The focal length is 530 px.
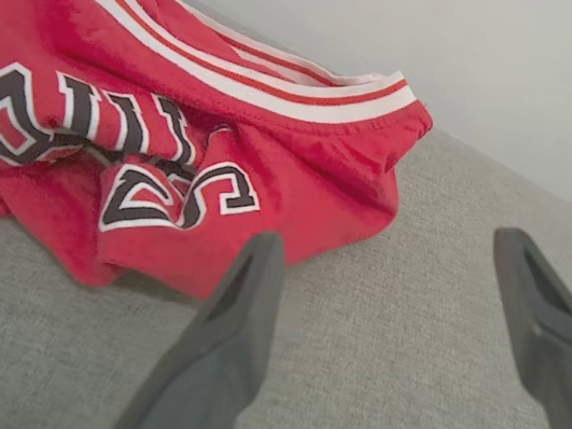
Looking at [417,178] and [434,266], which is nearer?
[434,266]

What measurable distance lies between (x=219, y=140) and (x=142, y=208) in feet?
0.147

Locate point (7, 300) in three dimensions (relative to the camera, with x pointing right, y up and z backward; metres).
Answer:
(-0.095, -0.029, -0.208)

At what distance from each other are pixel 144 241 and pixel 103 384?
5.4cm

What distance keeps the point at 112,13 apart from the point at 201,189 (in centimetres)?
8.8

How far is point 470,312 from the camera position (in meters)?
0.274

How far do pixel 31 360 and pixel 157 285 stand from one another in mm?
49

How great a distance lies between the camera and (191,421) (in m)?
0.073

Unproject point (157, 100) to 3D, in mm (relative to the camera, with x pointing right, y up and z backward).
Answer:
(-47, 43, -209)

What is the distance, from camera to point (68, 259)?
0.696ft

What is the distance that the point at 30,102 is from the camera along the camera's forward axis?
0.579 ft

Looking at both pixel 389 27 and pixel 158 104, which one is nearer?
pixel 158 104

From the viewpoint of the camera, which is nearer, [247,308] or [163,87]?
[247,308]

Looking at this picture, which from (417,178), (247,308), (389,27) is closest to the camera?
(247,308)

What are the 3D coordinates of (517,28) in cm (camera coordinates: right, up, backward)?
(25.1, 20.4, -53.1)

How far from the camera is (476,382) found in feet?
0.803

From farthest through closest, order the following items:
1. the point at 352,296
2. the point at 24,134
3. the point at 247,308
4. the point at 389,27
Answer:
the point at 389,27 → the point at 352,296 → the point at 24,134 → the point at 247,308

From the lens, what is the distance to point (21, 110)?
0.178 m

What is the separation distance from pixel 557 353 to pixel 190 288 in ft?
0.477

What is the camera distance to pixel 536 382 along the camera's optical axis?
77 mm

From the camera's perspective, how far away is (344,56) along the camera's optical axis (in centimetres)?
59.3

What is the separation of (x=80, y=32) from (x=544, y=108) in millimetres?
543

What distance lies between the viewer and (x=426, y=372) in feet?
0.787
